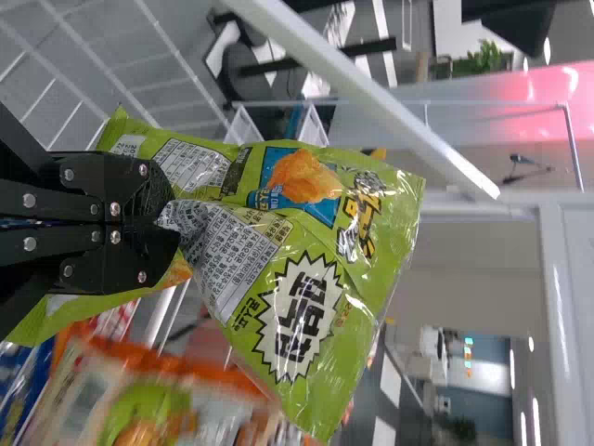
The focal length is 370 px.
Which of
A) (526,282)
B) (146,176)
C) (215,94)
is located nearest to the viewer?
(146,176)

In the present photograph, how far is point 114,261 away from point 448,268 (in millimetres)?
1518

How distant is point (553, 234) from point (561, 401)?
11.9 centimetres

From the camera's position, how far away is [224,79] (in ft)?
6.435

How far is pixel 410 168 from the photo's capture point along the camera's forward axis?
1.817 m

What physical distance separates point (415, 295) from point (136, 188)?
176.9 centimetres

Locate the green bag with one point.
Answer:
(306,307)

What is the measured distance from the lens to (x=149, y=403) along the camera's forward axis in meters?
0.237

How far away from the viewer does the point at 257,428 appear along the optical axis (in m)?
0.244

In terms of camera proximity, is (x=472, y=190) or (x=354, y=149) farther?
(x=354, y=149)

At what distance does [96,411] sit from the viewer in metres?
0.230

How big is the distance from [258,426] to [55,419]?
0.422ft

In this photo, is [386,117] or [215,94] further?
[215,94]

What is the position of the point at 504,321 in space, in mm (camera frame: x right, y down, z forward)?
(982, 485, 1753)

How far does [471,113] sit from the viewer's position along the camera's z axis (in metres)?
1.727

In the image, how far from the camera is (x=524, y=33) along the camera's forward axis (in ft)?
4.607

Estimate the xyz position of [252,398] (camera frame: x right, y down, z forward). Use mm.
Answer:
(-34, 124, 254)

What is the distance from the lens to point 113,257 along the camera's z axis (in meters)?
0.129
